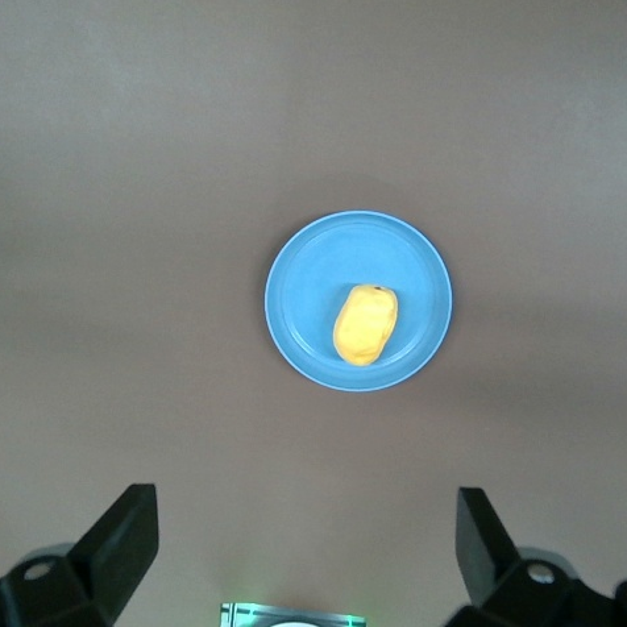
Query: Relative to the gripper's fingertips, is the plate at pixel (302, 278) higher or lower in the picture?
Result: Higher.
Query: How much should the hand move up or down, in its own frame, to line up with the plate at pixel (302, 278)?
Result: 5.1 cm up.
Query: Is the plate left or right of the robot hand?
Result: Left.
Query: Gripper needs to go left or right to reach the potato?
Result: Right.
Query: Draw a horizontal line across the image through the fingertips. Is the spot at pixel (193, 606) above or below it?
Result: Below.
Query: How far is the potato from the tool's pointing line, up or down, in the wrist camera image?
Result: 0.7 cm up.
